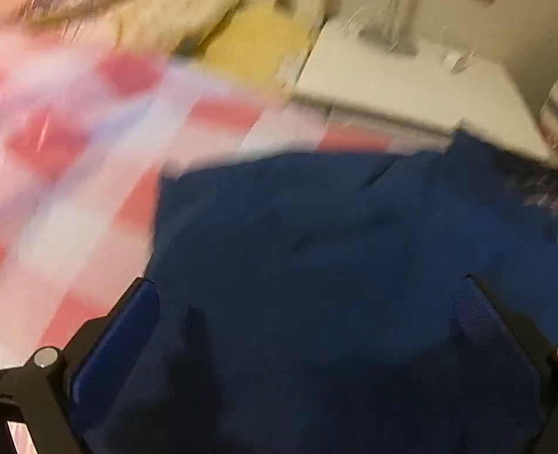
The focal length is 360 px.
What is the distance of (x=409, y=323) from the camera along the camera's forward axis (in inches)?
5.63

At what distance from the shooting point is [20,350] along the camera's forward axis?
166mm

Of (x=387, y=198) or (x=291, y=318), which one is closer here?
(x=291, y=318)

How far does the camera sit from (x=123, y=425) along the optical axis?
116 millimetres

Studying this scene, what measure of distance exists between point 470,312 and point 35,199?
0.874ft

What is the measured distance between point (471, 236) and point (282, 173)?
0.370ft

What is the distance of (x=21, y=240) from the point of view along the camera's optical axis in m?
0.20

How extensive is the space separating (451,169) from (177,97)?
0.795ft

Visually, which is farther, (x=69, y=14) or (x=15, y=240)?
(x=69, y=14)

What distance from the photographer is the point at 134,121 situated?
27.9 centimetres

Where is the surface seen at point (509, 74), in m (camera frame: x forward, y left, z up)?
(0.821, -0.672, 0.425)

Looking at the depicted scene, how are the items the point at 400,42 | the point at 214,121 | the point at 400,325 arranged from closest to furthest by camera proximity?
the point at 400,325, the point at 214,121, the point at 400,42

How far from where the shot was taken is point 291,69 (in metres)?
0.67

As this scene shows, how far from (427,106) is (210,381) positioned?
0.65 meters

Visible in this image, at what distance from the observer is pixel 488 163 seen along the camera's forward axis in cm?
25.0

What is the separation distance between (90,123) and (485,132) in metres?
0.65

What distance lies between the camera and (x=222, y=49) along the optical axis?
0.70 m

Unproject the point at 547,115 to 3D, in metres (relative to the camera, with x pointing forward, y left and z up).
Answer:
(0.624, -0.614, 0.236)

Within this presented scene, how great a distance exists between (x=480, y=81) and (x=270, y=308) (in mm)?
825

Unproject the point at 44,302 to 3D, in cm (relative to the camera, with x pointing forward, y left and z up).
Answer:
(18.7, 14.7, -5.2)

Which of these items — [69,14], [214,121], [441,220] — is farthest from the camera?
[69,14]

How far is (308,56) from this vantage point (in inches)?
27.91

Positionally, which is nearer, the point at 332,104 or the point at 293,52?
the point at 332,104
